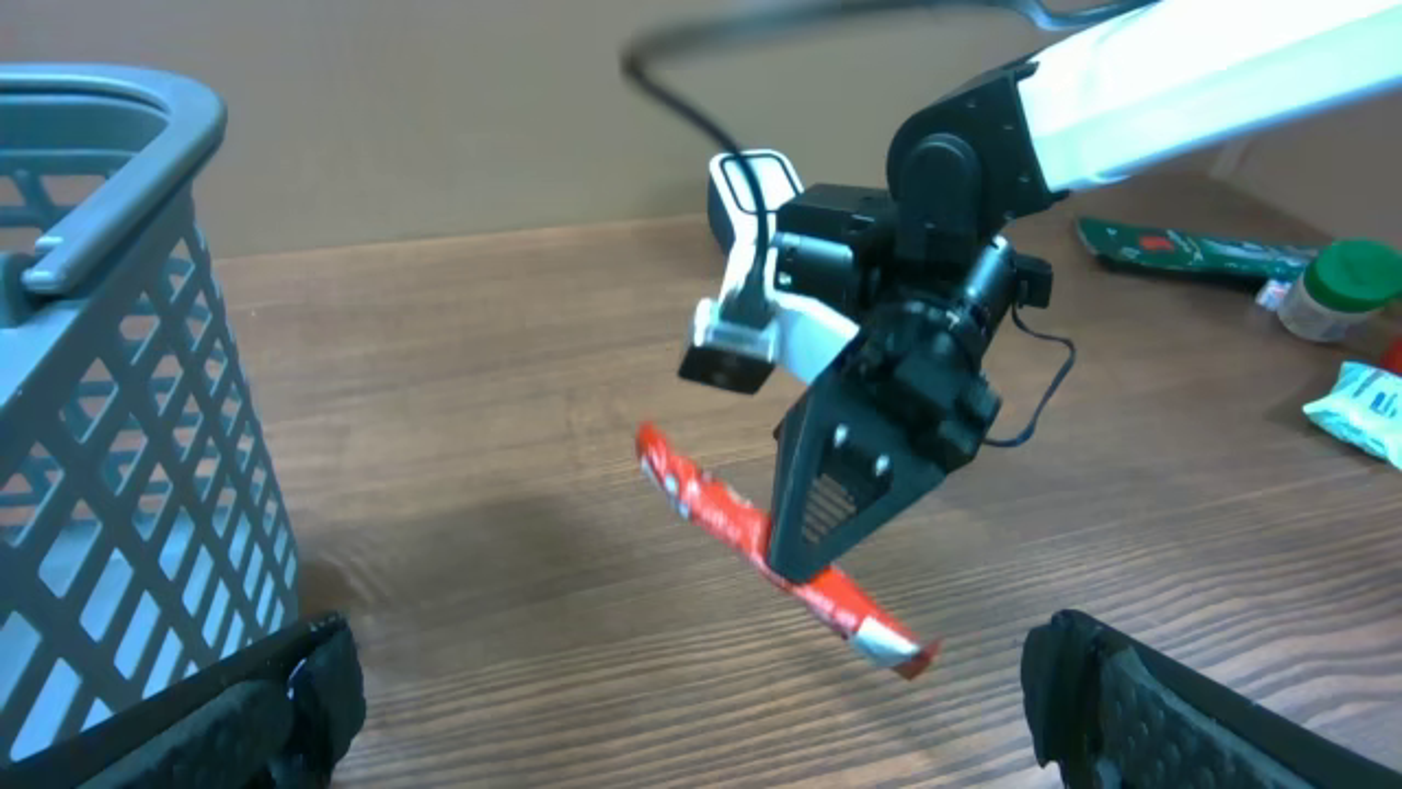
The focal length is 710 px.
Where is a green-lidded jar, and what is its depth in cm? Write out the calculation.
Location: (1350, 283)
Edge pixels: (1317, 257), (1363, 318)
Size in the image = sqrt((1363 - 1317)^2 + (318 - 257)^2) = 76 px
Physical size ≈ 6.7 cm
Distance from the camera = focal length * physical size / size in the image = 710 * 6.7 / 76 = 62.6 cm
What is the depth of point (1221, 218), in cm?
88.4
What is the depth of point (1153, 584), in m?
0.459
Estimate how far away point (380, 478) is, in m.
0.489
